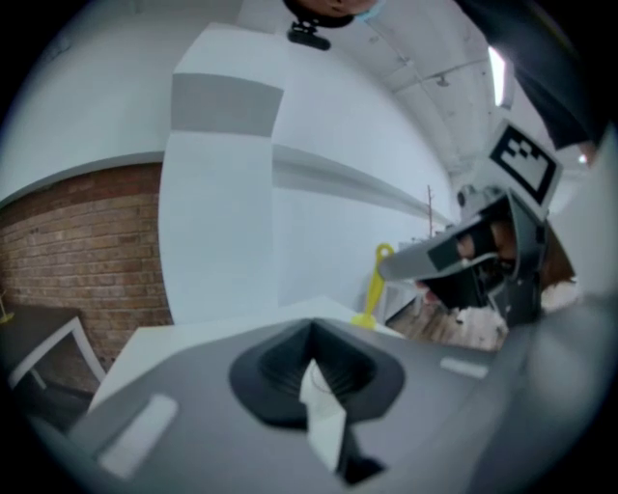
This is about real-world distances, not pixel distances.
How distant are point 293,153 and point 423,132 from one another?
2925mm

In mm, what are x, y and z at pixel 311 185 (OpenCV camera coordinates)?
(-1, -355, 813)

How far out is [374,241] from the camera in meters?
1.158

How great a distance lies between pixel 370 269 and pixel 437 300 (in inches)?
43.44

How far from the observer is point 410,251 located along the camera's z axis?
0.340 ft

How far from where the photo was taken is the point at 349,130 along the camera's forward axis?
78.3 centimetres

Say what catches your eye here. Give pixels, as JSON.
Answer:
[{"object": "brush", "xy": [372, 290]}]

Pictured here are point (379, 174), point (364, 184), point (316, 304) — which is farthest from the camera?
point (364, 184)

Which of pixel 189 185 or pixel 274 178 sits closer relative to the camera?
pixel 189 185

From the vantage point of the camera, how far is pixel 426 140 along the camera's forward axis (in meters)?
1.881

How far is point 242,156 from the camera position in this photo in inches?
18.11

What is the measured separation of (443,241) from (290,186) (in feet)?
2.495

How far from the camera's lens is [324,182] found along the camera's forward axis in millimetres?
864

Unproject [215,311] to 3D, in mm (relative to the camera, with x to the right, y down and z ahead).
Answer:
(-336, 228, 434)

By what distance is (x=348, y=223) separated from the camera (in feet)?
3.227

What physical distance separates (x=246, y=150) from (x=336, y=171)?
0.567 meters

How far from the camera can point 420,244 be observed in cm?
9.9

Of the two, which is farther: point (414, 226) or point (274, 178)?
point (414, 226)
